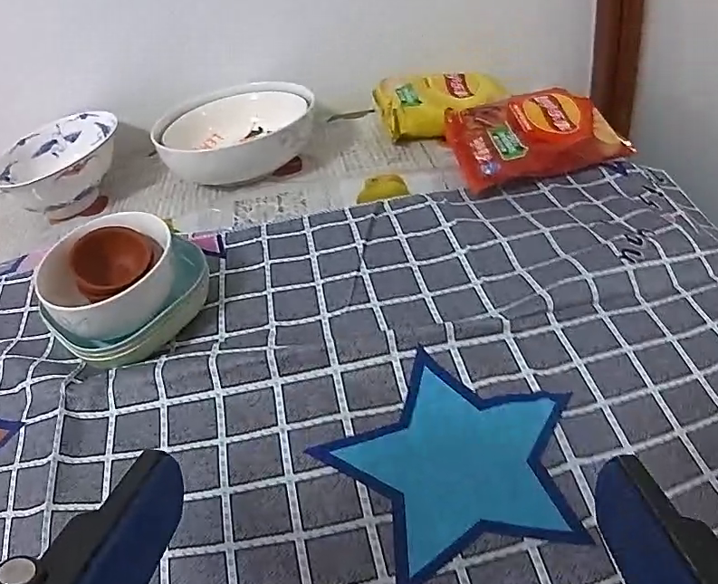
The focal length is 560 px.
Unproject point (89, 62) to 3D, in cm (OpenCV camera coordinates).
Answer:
(-36.2, -30.5, 63.7)

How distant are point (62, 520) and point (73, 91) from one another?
22.74 inches

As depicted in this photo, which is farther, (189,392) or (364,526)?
(189,392)

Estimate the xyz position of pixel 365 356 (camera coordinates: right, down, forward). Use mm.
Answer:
(4, 46, 396)

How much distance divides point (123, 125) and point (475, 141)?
477mm

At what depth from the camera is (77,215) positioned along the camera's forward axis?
24.43 inches

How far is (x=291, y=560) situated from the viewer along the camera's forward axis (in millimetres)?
294

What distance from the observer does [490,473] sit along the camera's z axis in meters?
0.32

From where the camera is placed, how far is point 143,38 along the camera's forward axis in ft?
2.09

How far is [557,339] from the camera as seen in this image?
1.301 feet

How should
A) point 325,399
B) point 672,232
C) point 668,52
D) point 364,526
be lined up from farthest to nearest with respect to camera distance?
point 668,52
point 672,232
point 325,399
point 364,526

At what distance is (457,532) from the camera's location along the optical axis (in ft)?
0.97

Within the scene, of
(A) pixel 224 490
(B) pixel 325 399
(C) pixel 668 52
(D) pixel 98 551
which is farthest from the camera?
(C) pixel 668 52

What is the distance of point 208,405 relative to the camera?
15.05 inches

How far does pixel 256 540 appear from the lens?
30.4 cm

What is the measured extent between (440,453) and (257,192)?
366mm

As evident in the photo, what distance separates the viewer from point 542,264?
45.9 cm

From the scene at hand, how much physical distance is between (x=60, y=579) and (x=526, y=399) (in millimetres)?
330

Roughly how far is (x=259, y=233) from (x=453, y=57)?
40.1 cm

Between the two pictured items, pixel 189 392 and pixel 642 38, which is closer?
pixel 189 392

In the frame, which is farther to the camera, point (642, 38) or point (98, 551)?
point (642, 38)

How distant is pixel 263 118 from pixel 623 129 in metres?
0.54

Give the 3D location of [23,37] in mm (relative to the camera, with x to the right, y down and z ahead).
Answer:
(-454, -341, 592)
